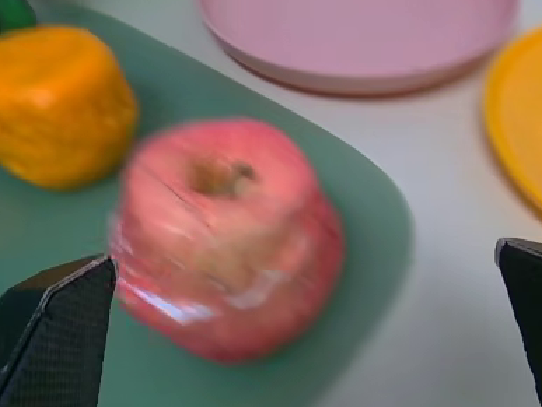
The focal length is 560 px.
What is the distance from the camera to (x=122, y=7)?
373 mm

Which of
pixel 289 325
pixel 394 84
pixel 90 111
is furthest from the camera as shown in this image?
pixel 394 84

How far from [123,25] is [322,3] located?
0.13m

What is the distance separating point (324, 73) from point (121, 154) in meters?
0.11

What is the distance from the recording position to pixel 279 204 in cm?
16.8

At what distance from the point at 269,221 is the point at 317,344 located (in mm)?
66

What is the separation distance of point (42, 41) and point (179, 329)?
151 mm

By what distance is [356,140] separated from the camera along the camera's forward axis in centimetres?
28.3

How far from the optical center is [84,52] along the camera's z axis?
0.787 ft

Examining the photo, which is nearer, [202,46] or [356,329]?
[356,329]

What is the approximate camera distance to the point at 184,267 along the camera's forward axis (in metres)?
0.17

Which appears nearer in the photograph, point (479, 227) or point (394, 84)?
point (479, 227)

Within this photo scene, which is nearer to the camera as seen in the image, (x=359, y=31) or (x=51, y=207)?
(x=51, y=207)

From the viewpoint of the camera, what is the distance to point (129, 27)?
359 millimetres

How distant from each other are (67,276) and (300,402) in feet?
0.44

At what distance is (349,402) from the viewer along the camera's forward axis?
19.2cm

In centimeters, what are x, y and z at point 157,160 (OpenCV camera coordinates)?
(-3.7, -1.4, 17.9)

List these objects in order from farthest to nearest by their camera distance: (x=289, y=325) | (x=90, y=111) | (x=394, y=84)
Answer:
(x=394, y=84) > (x=90, y=111) > (x=289, y=325)

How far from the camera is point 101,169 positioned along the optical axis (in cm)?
24.7

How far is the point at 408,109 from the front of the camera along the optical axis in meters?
0.30

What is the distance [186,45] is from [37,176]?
147 millimetres

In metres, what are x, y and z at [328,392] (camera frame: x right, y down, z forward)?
(0.021, 0.068, 0.195)

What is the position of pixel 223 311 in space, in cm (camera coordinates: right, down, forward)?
(-1.5, 3.3, 16.9)
